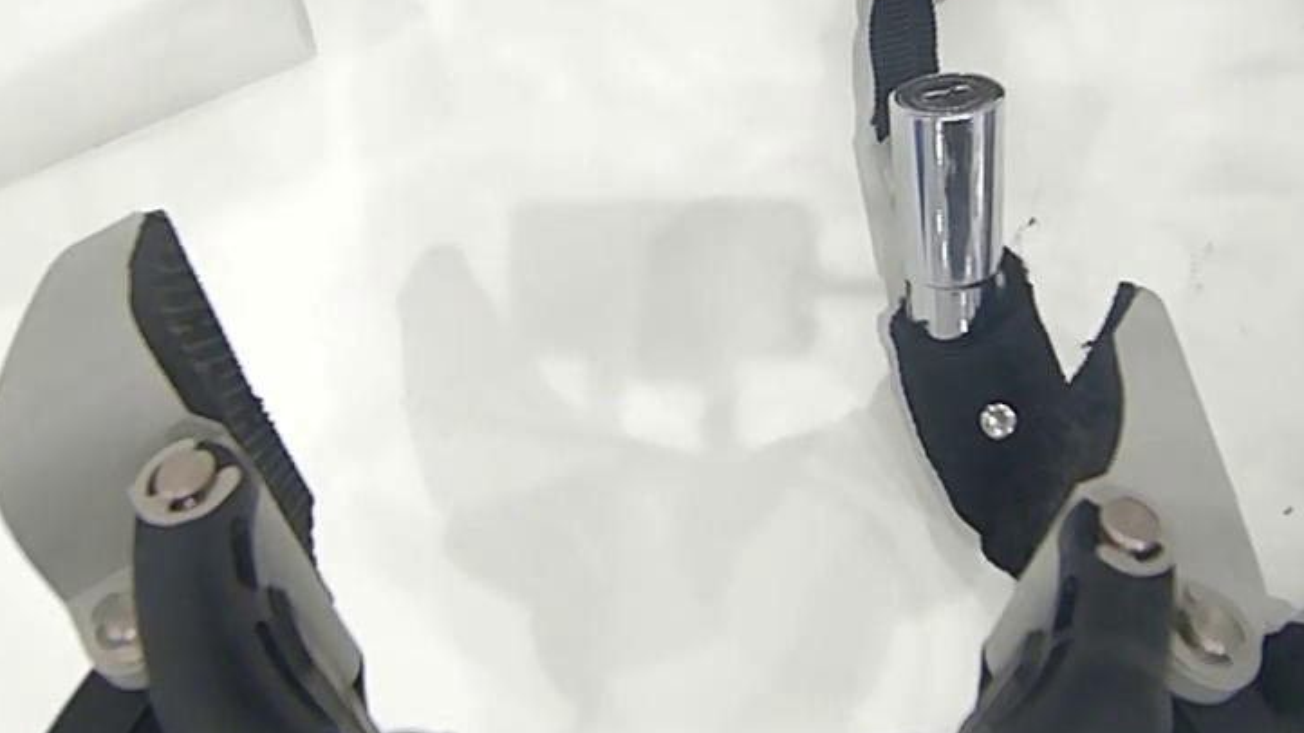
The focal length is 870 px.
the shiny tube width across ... 1.7 centimetres
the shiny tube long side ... 4.7 centimetres
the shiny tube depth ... 14.0 centimetres
